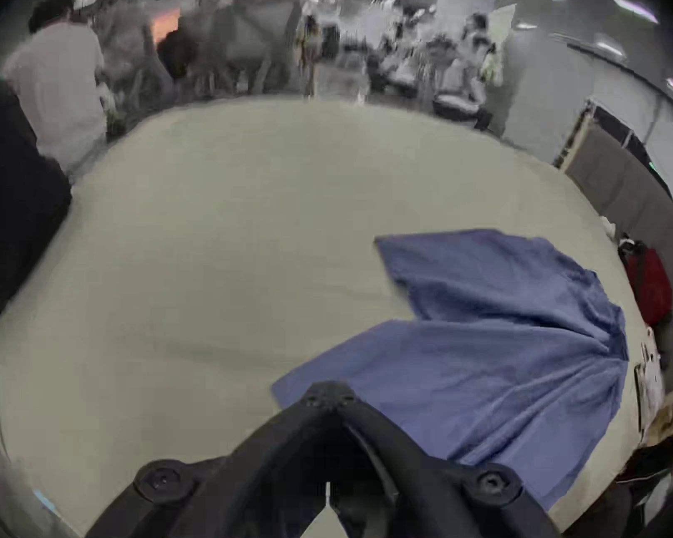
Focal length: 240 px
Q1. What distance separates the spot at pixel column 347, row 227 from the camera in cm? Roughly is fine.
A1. 30

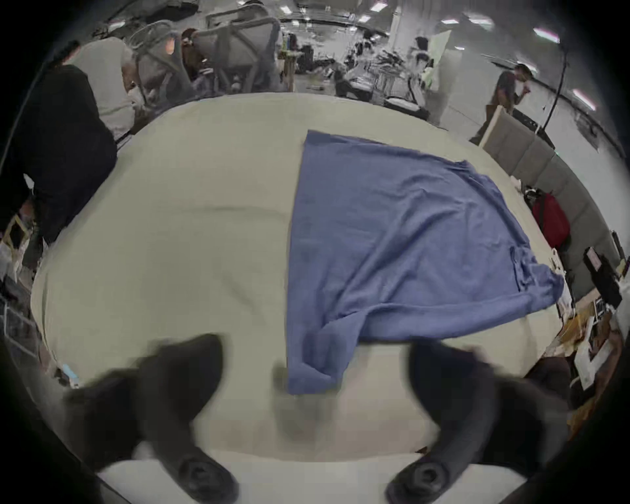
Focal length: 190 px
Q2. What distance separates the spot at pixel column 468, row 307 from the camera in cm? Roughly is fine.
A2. 18

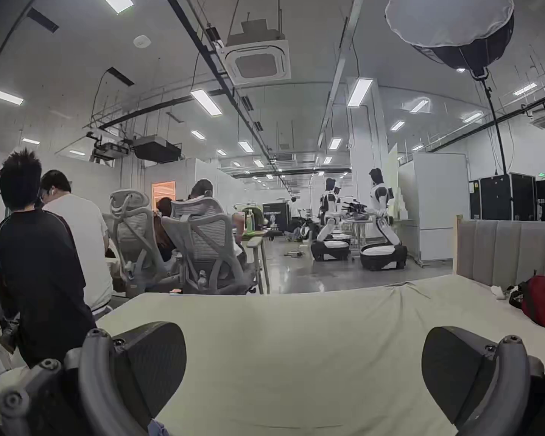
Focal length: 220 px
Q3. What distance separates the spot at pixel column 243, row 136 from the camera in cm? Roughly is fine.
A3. 700

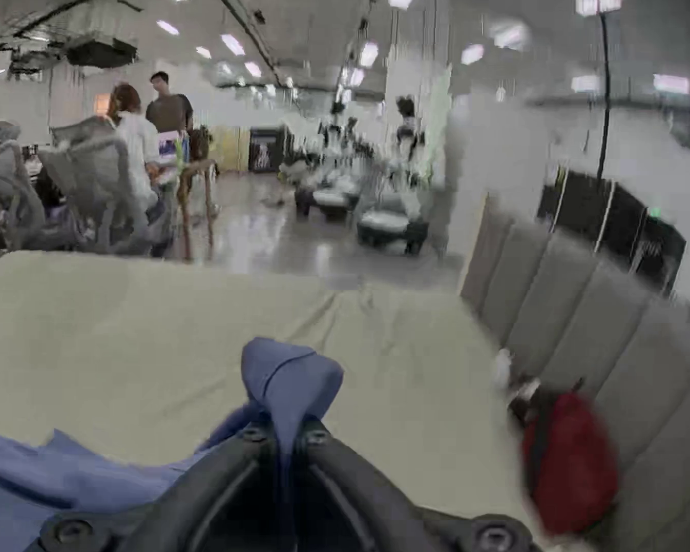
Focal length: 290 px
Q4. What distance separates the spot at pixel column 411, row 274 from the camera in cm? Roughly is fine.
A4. 260

